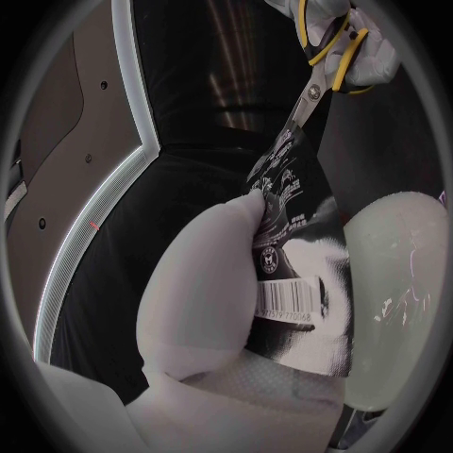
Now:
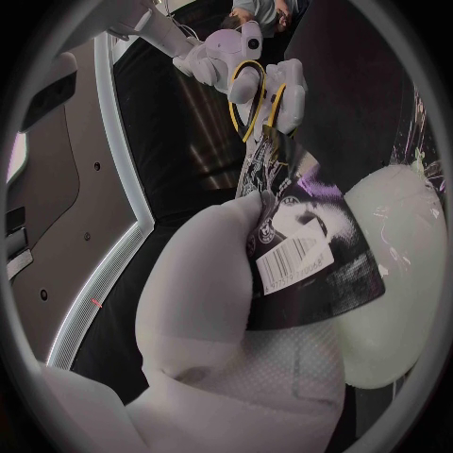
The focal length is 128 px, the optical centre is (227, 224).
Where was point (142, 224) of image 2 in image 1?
[147, 148]
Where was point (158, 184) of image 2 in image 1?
[168, 109]
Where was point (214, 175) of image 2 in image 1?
[231, 111]
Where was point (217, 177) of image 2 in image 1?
[233, 115]
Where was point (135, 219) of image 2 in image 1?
[140, 143]
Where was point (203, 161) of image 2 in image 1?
[221, 94]
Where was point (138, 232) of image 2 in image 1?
[141, 157]
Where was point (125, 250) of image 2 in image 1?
[127, 174]
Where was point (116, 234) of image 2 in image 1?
[119, 157]
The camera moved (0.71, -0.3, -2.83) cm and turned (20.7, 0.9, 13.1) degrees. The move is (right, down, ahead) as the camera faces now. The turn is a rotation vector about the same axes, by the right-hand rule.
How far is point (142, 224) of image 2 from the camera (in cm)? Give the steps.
Match in image 1: (147, 148)
Lens distortion: too large to triangulate
Depth by eye ≈ 122.4 cm
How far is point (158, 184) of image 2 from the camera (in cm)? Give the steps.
Match in image 1: (168, 109)
Lens distortion: too large to triangulate
Depth by eye ≈ 113.9 cm
